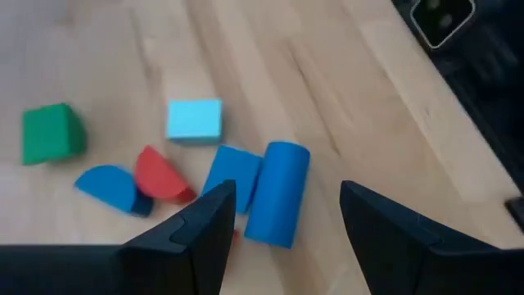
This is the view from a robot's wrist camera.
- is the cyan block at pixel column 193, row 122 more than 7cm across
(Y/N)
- N
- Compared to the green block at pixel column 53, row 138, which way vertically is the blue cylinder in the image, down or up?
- down
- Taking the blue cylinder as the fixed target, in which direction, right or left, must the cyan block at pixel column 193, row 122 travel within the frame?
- right
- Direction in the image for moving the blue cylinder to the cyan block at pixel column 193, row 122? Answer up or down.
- up
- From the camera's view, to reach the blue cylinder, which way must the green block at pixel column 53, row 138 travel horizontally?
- right
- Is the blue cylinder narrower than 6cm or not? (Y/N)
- Y
